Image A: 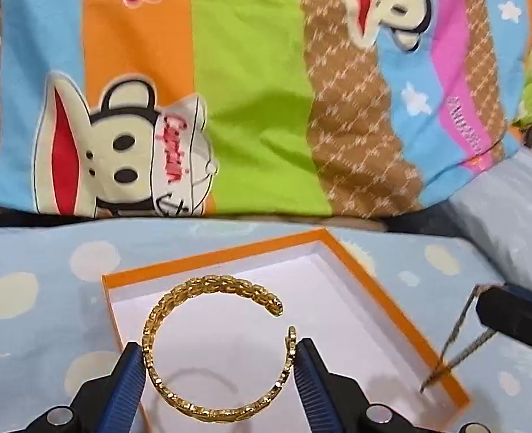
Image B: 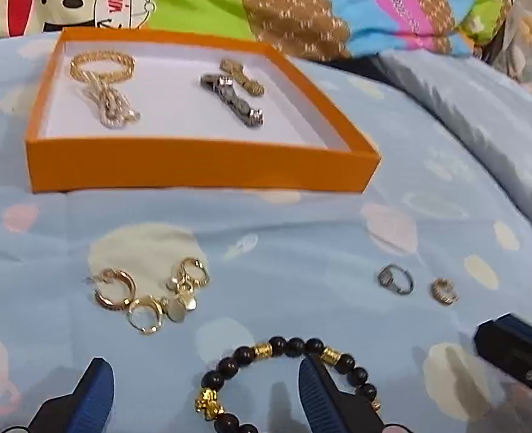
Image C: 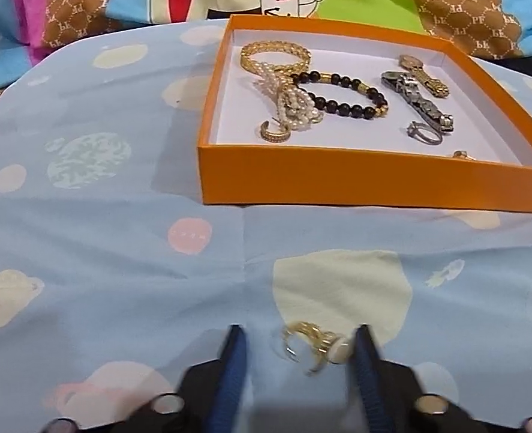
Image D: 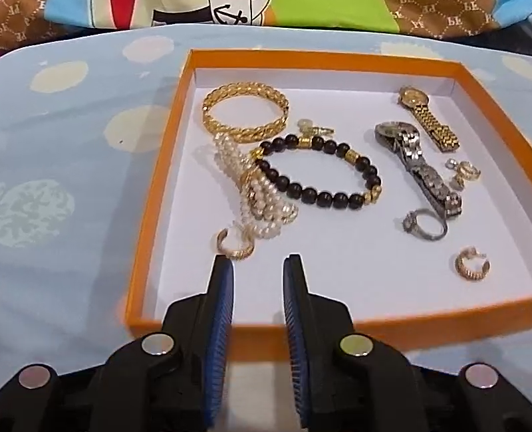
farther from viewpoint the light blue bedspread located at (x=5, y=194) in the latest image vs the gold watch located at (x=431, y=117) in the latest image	The gold watch.
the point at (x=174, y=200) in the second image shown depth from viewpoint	193 mm.
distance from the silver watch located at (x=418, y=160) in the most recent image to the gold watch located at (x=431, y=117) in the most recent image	55 mm.
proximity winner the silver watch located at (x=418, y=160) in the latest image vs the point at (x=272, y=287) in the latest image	The point at (x=272, y=287) in the latest image.
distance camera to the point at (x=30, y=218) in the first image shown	343 mm.
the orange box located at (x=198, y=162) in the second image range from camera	194 mm.
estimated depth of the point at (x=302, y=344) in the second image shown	151 mm.
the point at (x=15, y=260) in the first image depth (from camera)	262 mm.
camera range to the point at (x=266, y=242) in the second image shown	192 mm.
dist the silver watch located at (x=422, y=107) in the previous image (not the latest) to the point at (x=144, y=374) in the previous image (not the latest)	235 mm.
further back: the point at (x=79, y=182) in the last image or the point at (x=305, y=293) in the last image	The point at (x=79, y=182) in the last image.
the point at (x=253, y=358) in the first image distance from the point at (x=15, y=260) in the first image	233 mm.
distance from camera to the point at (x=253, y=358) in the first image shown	237 mm.
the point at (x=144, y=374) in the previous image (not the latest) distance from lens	116 mm.
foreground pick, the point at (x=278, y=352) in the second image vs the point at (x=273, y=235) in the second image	The point at (x=278, y=352) in the second image.
